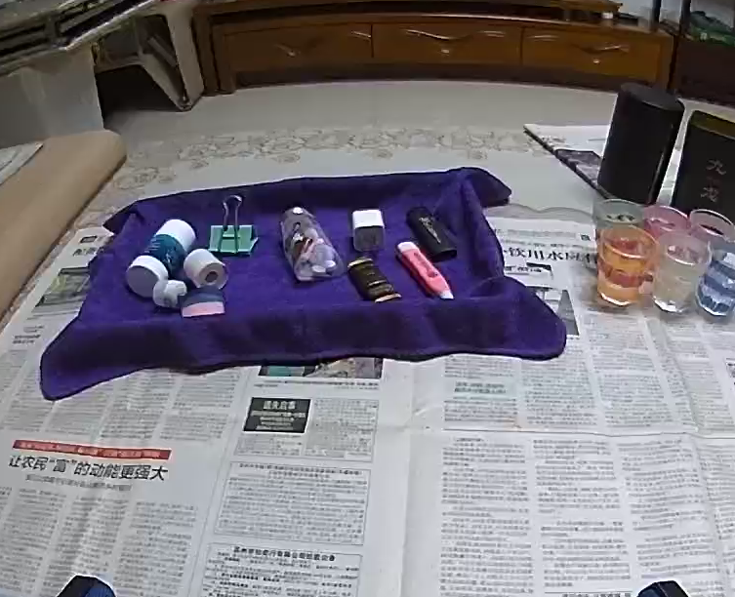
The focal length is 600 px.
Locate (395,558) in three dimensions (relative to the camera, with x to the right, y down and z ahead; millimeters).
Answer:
(15, 140, 304)

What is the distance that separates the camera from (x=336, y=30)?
2.13 meters

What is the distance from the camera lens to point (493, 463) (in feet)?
1.15

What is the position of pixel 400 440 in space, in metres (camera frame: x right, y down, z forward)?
(0.021, 0.089, 0.370)

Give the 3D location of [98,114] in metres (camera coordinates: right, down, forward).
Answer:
(-0.865, -0.633, 1.771)

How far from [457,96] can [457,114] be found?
0.20 metres

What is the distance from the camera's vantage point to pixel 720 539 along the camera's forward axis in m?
0.29

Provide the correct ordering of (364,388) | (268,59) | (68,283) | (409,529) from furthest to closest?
(268,59) > (68,283) > (364,388) > (409,529)

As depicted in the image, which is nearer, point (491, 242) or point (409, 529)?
point (409, 529)

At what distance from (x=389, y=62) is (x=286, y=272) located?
75.19 inches

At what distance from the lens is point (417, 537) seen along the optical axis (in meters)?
0.31

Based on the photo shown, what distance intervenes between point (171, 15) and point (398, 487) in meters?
2.18

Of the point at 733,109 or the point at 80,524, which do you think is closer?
the point at 80,524

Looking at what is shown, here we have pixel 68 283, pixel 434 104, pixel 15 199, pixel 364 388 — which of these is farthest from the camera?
pixel 434 104

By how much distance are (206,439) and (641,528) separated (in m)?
0.28

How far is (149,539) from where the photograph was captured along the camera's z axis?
1.041ft

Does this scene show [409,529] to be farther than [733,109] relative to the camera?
No

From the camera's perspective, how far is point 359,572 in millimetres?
298

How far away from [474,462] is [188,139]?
2.104ft

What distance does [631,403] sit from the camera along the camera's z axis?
384mm

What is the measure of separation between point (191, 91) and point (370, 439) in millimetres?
2153

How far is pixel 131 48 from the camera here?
82.58 inches

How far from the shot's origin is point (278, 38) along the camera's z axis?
2152 millimetres
